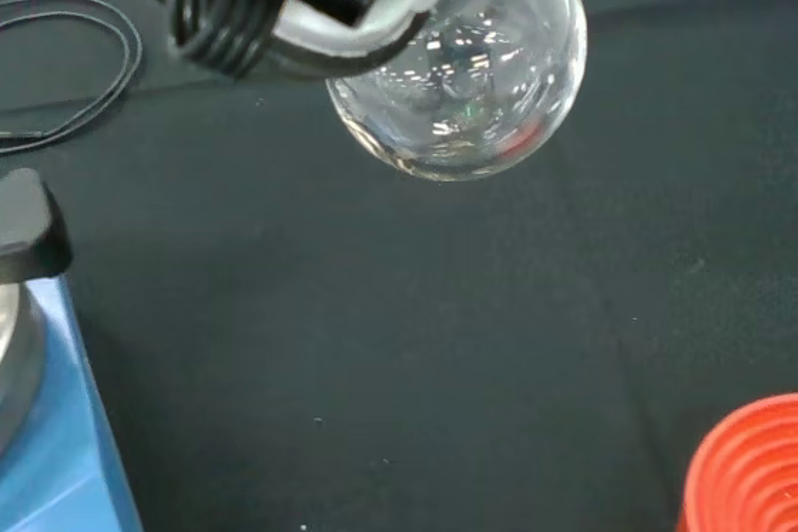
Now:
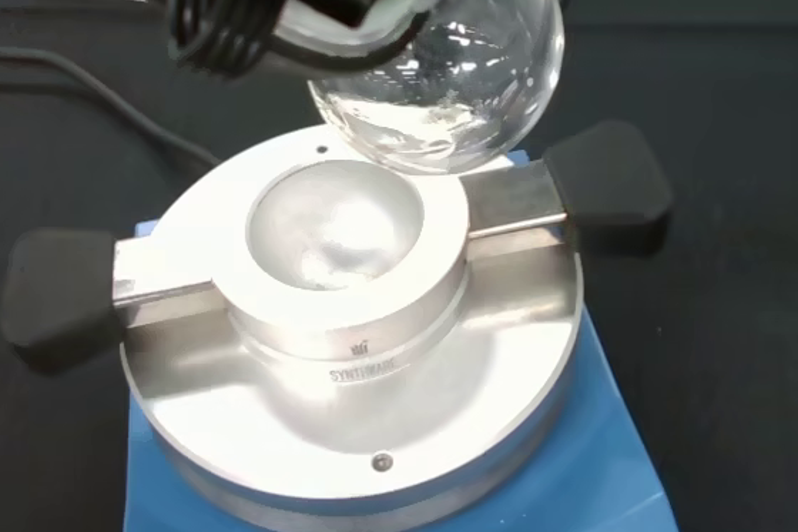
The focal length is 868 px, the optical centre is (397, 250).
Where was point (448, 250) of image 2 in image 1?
out of view
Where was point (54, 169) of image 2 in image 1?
out of view
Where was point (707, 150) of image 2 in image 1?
[249, 173]
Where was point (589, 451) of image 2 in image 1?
[48, 447]
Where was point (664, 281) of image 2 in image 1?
[203, 292]
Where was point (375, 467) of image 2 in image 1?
out of view
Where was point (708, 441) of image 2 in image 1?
[227, 418]
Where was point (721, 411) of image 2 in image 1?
[240, 390]
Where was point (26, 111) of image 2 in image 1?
out of view
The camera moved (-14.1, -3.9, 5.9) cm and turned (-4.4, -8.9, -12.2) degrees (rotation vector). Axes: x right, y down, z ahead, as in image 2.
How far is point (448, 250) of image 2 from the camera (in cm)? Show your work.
In image 1: out of view, so can't triangulate
Estimated depth: about 24.3 cm
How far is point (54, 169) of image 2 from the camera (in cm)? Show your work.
In image 1: out of view, so can't triangulate
Estimated depth: about 44.0 cm
